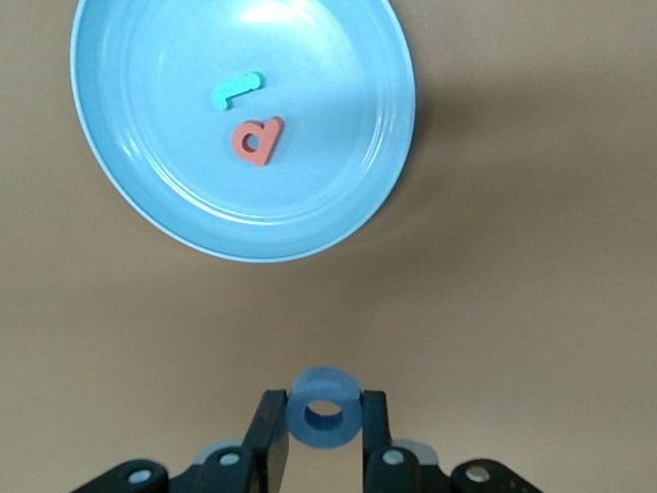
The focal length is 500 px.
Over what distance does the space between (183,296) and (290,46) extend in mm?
195

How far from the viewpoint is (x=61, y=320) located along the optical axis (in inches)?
15.64

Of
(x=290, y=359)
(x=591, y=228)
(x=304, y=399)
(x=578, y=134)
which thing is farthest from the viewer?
(x=290, y=359)

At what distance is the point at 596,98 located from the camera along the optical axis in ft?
0.88

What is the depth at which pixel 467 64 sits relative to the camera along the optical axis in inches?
10.72

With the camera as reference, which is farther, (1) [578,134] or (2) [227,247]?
(2) [227,247]

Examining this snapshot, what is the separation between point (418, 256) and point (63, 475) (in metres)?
0.40

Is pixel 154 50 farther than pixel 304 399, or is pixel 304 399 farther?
pixel 154 50

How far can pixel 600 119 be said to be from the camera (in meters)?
0.27

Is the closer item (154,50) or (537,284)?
(154,50)

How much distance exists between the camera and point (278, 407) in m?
0.15

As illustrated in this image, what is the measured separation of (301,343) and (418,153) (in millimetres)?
167

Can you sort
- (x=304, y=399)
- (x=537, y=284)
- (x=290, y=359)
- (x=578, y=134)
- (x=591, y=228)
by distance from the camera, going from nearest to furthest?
1. (x=304, y=399)
2. (x=578, y=134)
3. (x=591, y=228)
4. (x=537, y=284)
5. (x=290, y=359)

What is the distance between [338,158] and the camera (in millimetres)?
302

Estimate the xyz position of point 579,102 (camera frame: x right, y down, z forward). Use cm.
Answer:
(14.4, -8.2, 27.1)

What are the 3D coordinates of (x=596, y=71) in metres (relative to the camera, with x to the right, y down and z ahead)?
(0.149, -0.097, 0.263)

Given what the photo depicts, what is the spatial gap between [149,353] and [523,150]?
12.39 inches

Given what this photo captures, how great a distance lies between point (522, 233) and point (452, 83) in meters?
0.11

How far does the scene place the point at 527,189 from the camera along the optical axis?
0.30 m

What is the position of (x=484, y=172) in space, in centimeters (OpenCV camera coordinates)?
(9.6, -4.5, 29.7)

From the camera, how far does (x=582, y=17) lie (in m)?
0.25

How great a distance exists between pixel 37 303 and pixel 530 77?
38.8cm

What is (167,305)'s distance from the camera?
37.6cm
